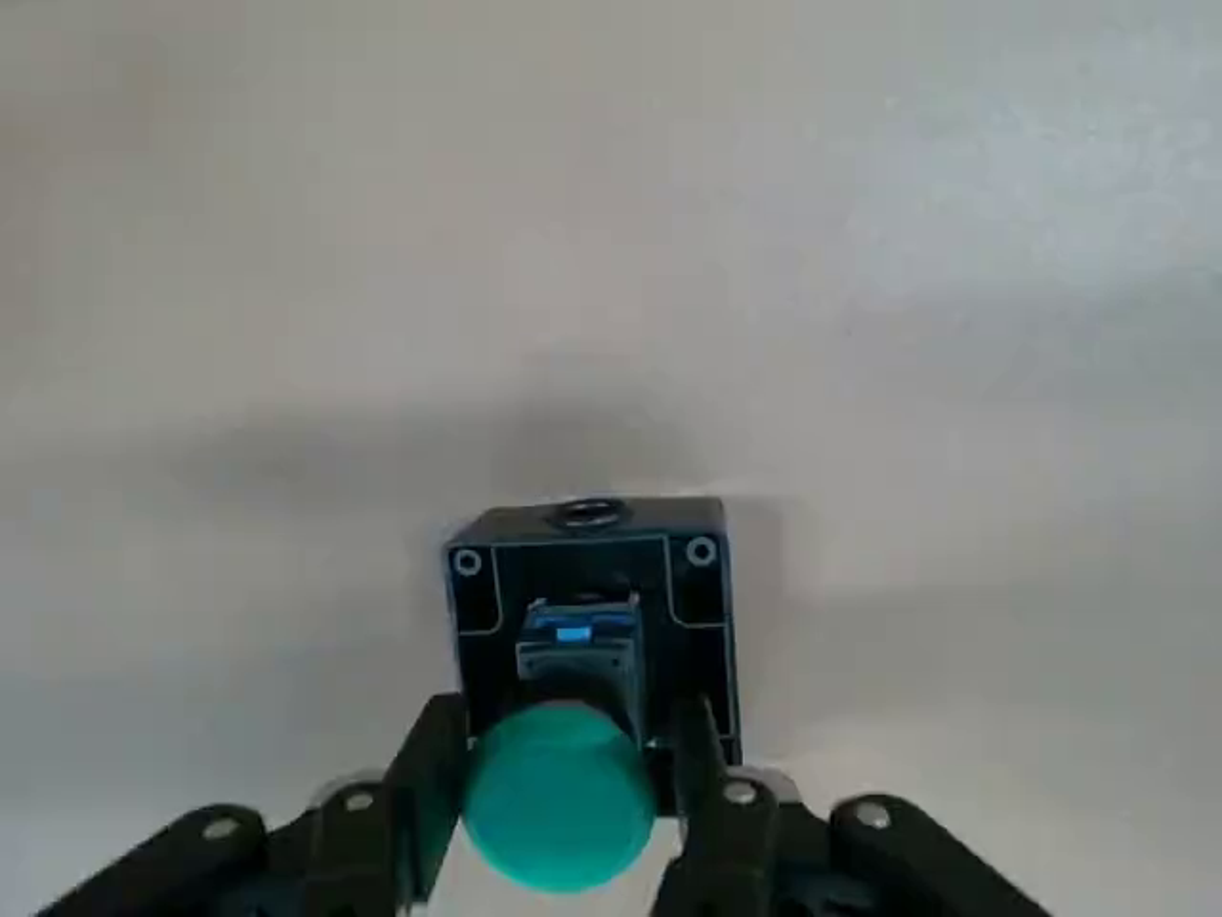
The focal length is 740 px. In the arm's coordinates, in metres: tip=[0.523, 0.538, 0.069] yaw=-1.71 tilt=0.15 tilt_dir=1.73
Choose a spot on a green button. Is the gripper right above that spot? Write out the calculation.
Green button: at (562, 799)
Where the gripper would land: (572, 720)
Gap right in the image ≈ 0.003 m
Gap up in the image ≈ -0.002 m
Image right, in the arm's axes = (cos(yaw), sin(yaw)) = (cos(-1.71), sin(-1.71)) = (-0.139, -0.990)
Image up, in the arm's axes = (-sin(yaw), cos(yaw)) = (0.990, -0.139)
Move = gap right × image right + gap up × image up = 0.003 × (-0.139, -0.990) + (-0.002) × (0.990, -0.139) = (-0.002, -0.003) m
New position = tip + move = (0.523, 0.538) + (-0.002, -0.003) = (0.521, 0.535) m
Length of the move = √((-0.002)² + (-0.003)²) = 0.004 m
Lined up (within 0.02 m)? 0.004 < 0.02, so yes
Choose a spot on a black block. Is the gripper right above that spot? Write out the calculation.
Black block: at (592, 556)
Where the gripper would land: (572, 720)
Gap right in the image ≈ 0.000 m
Gap up in the image ≈ 0.028 m
Image right, in the arm's axes = (cos(yaw), sin(yaw)) = (cos(-1.71), sin(-1.71)) = (-0.139, -0.990)
Image up, in the arm's axes = (-sin(yaw), cos(yaw)) = (0.990, -0.139)
Move = gap right × image right + gap up × image up = 0.000 × (-0.139, -0.990) + 0.028 × (0.990, -0.139) = (0.028, -0.004) m
New position = tip + move = (0.523, 0.538) + (0.028, -0.004) = (0.551, 0.534) m
Length of the move = √(0.028² + (-0.004)²) = 0.028 m
Lined up (within 0.02 m)? 0.028 ≥ 0.02, so no
